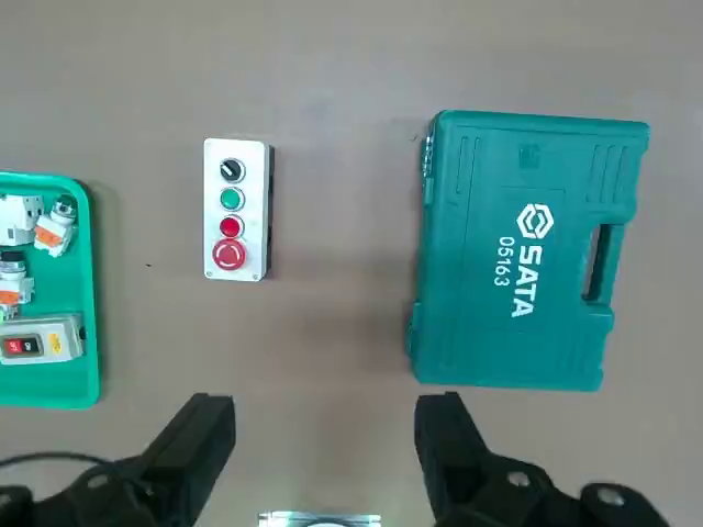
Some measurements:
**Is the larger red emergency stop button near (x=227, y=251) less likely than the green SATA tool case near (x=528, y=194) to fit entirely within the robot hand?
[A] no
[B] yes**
A

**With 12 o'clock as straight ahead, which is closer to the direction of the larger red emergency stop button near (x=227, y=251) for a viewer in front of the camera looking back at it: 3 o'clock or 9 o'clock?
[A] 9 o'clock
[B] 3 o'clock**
B

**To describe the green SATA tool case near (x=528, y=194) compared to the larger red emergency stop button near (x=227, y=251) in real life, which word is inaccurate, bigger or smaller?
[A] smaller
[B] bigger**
A

